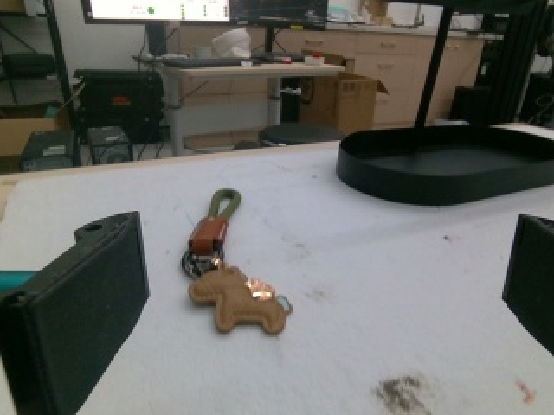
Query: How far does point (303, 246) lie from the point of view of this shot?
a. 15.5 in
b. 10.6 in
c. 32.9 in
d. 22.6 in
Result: b
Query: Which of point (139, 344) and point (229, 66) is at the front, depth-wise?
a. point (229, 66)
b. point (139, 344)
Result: b
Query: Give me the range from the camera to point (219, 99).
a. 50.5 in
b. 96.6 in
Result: b
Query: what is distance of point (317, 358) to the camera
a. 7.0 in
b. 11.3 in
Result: a
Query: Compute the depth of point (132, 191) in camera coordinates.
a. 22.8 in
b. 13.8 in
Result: b
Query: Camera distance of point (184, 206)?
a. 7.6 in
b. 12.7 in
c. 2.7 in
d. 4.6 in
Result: b
